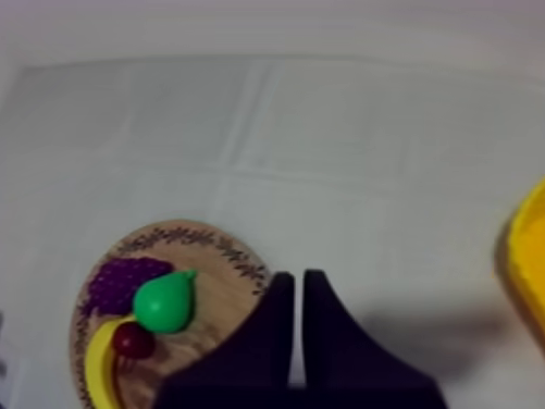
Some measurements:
distance from camera to point x=177, y=196?
a) 0.56 meters
b) 1.05 meters
a
What is the depth separation between point x=333, y=262 and point x=85, y=176, the farther of the two?
a) 0.10 meters
b) 0.18 meters
b
Find the distance between point x=113, y=238 and the camera.
a) 0.57 meters
b) 0.33 meters
c) 1.64 meters
d) 0.97 meters
a
From where this photo was taken, how far away is point x=223, y=251?
a) 0.50 meters
b) 1.05 meters
a
